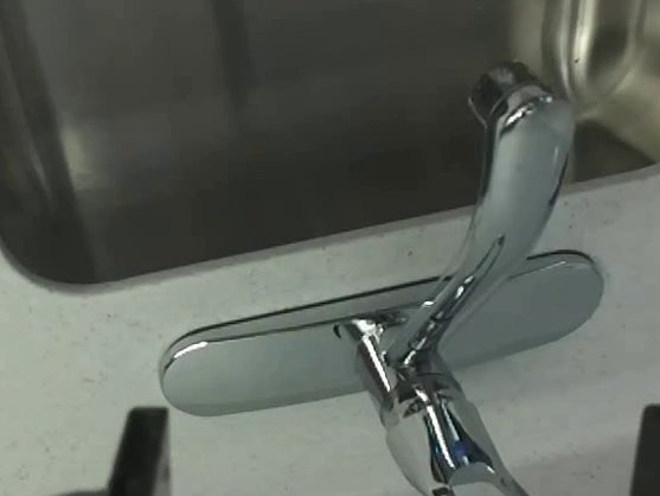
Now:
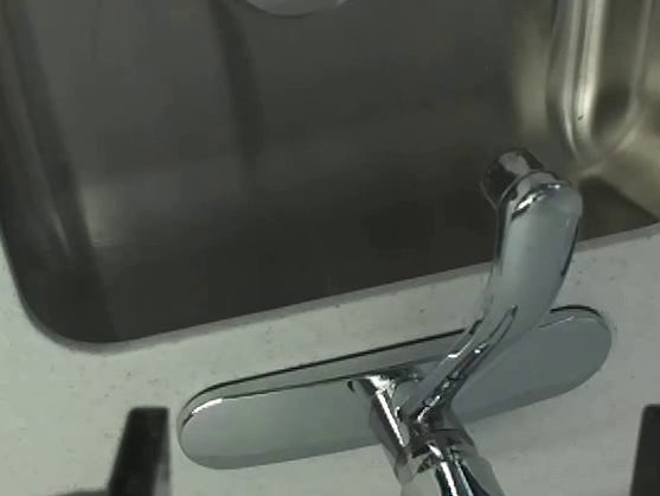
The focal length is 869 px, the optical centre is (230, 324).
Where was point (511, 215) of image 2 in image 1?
[500, 132]
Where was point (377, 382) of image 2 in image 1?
[363, 326]
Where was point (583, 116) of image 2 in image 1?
[579, 59]
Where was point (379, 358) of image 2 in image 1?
[366, 302]
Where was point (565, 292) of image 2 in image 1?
[556, 232]
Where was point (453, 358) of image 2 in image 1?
[438, 297]
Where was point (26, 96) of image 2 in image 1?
[4, 30]
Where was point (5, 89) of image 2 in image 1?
out of view
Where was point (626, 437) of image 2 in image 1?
[616, 387]
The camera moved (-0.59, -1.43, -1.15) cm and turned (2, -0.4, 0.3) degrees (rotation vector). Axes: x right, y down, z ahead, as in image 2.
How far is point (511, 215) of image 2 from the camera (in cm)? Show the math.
Match in image 1: (500, 132)
Lens distortion: small
With the camera's turn undone = (500, 132) rotated by (-2, 0.4, -0.3) degrees = (504, 162)
Disparity in y = 162 − 215 = -53 px
Pixels from centre = 162 − 324 = -162 px
Depth = (focal length × move down − pixels from centre × move ahead) / disparity = (869 × (-1.43) − (-162) × (-1.15)) / (-53) = (-1242.67 − 186.3) / (-53) = -1428.97 / (-53) = 27.0 cm
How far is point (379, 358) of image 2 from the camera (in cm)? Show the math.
Match in image 1: (366, 302)
Lens distortion: small
With the camera's turn undone = (366, 302) rotated by (-2, 0.4, -0.3) degrees = (372, 332)
Disparity in y = 332 − 358 = -26 px
Pixels from centre = 332 − 324 = 8 px
Depth = (focal length × move down − pixels from centre × move ahead) / disparity = (869 × (-1.43) − 8 × (-1.15)) / (-26) = (-1242.67 − (-9.2)) / (-26) = -1233.47 / (-26) = 47.4 cm
